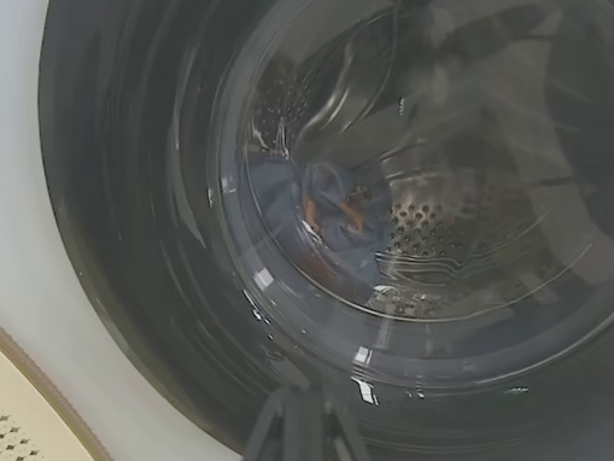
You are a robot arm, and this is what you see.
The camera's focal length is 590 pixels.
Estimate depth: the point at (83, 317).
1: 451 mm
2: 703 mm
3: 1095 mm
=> 1: 451 mm
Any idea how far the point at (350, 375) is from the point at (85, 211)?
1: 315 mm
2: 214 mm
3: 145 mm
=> 2: 214 mm
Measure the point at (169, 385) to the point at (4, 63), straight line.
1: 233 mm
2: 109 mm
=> 1: 233 mm
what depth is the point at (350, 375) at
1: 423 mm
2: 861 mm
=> 1: 423 mm
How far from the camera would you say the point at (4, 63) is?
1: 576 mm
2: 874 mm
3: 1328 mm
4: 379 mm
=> 4: 379 mm
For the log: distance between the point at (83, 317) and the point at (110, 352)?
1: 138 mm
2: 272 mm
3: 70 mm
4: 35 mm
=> 4: 35 mm
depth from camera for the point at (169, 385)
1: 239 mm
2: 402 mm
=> 2: 402 mm
